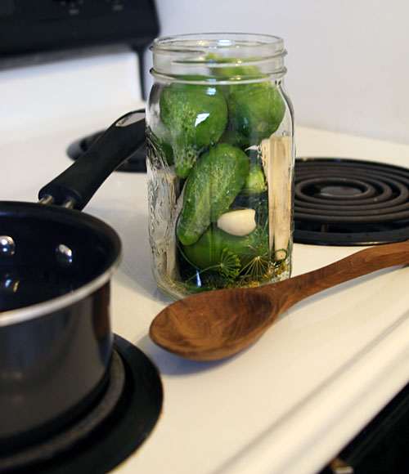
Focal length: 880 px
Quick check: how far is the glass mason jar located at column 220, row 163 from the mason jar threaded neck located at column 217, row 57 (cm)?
They're about 6.9 cm apart.
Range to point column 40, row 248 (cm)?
It's about 55.2 cm away.
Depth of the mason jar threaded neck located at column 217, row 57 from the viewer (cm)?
Close to 57.0 cm.
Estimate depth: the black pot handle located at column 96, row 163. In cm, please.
I'd say 65.0 cm.
